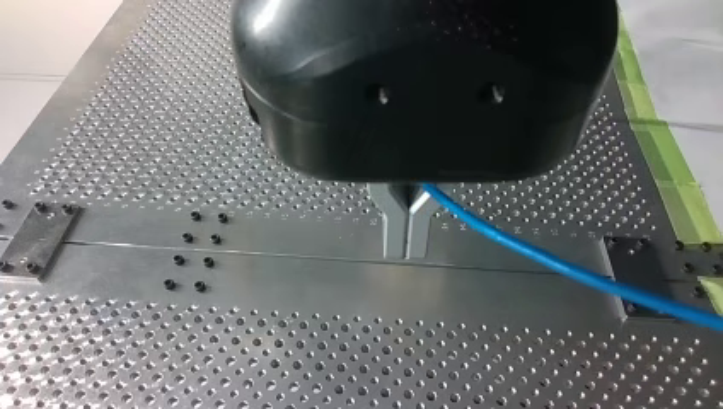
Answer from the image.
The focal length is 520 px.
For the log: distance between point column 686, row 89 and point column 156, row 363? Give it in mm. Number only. 784
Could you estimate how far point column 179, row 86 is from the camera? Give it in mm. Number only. 731
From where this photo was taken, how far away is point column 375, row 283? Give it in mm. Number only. 523
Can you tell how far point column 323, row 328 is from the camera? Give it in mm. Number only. 493
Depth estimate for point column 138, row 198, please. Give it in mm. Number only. 591
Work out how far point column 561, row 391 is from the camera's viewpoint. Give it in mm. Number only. 454
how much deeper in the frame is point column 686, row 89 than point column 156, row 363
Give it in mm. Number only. 295
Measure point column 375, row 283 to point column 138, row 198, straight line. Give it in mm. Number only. 291
